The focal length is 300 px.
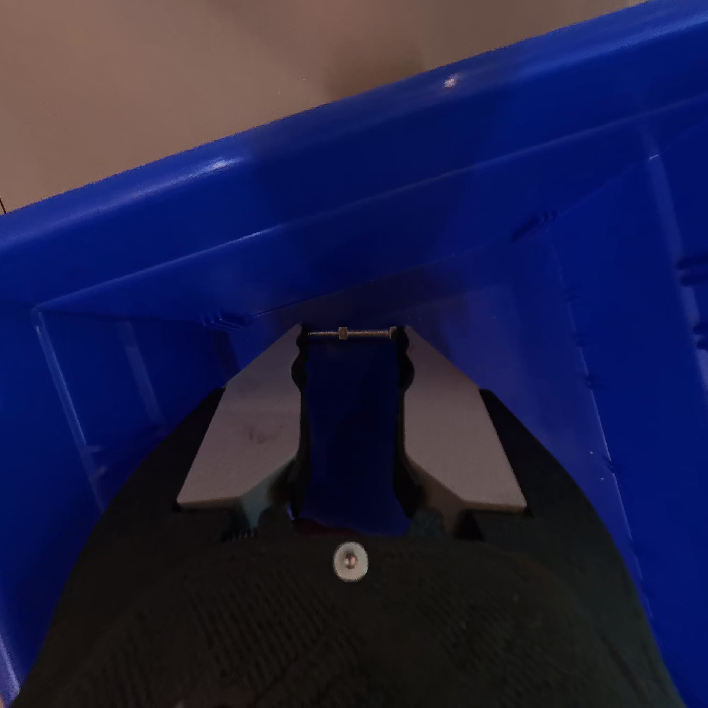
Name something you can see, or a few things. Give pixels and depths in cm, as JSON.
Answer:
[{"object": "thin metal bolt", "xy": [367, 333], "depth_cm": 14.7}, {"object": "small nut", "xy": [343, 333], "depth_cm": 14.7}, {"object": "blue bin", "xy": [344, 184], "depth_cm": 7.0}]

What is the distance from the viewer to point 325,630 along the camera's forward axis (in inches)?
1.67

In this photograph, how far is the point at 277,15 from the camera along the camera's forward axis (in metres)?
0.150

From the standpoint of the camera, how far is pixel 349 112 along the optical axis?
0.054 meters

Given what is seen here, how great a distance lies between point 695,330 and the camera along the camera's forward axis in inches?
4.09

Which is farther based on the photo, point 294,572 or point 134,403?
point 134,403

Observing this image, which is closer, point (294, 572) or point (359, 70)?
point (294, 572)

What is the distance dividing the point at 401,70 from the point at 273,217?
0.462 ft

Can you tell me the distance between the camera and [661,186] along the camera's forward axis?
0.332 feet

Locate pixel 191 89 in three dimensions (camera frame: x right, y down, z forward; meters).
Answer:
(-0.084, -0.136, 0.153)

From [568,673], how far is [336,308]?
0.454 feet

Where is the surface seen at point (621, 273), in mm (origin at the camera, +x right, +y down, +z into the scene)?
(111, -33, 123)

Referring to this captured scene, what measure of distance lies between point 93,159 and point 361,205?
0.168m

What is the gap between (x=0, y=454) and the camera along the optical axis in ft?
0.218

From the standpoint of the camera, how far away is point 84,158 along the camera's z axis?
0.155 meters

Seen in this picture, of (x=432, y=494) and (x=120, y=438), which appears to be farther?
(x=120, y=438)

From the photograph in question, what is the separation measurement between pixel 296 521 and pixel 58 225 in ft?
0.506

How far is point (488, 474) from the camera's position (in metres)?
0.068
